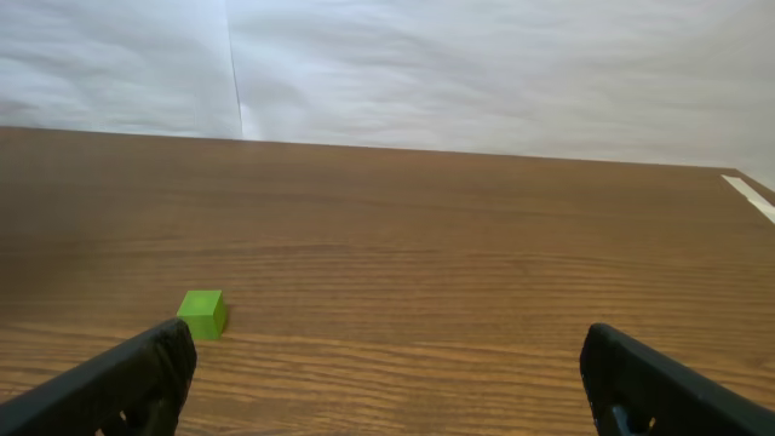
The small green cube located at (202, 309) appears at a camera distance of 29.2 cm.
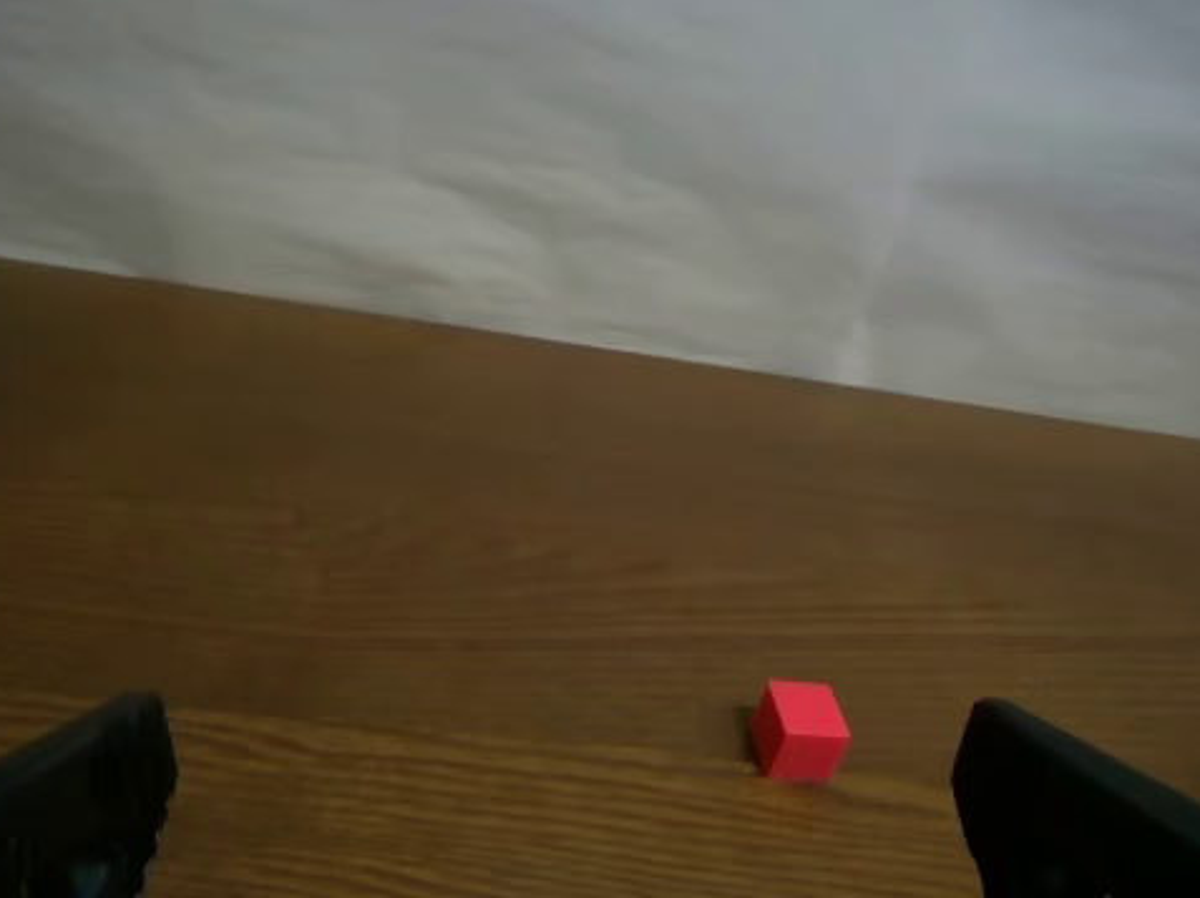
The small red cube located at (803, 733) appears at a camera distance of 29.8 cm.
